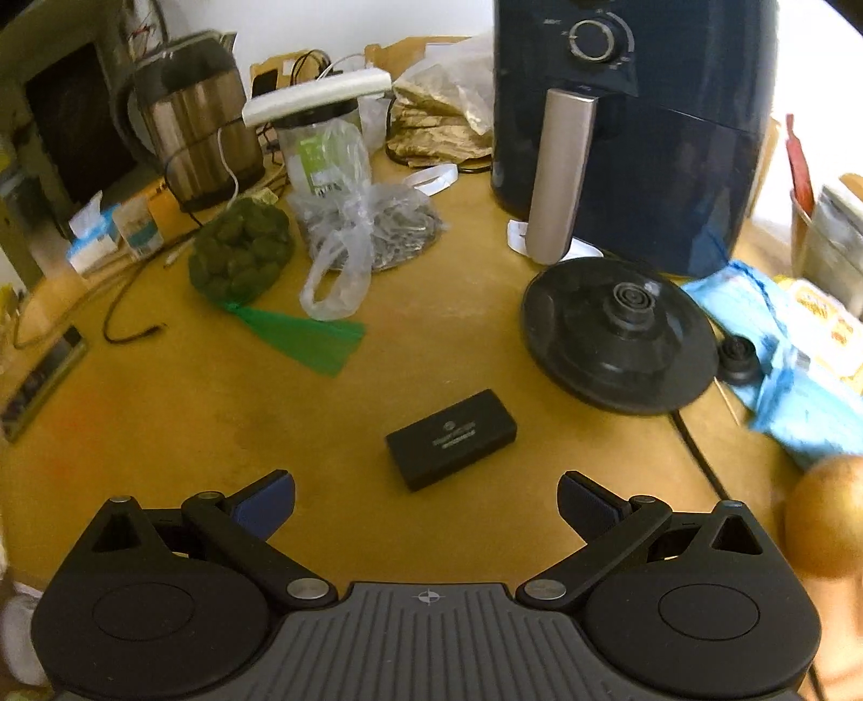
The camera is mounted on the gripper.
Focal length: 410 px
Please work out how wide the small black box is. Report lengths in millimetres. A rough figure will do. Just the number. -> 34
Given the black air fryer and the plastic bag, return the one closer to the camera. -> black air fryer
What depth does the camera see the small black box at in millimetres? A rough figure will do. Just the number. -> 215
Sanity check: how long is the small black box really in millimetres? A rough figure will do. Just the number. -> 69
